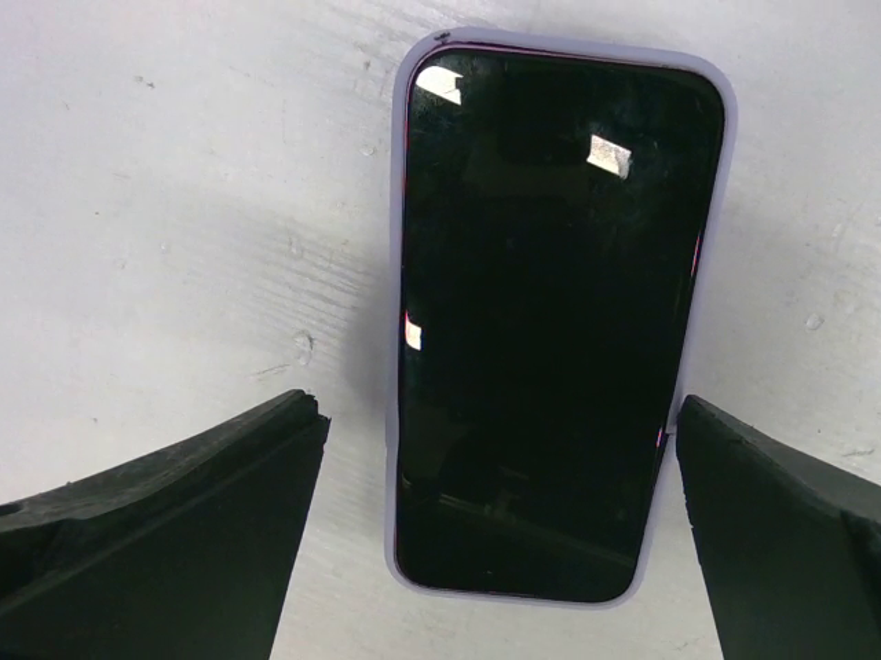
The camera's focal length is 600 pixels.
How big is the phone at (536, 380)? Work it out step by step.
Real size ≈ 15.0 cm
Edges: (515, 598), (571, 40)
Size in pixels = √((571 - 515)² + (598 - 40)²) = 561 px
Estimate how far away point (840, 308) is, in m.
0.15
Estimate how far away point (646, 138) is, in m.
0.13
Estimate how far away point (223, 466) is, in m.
0.10
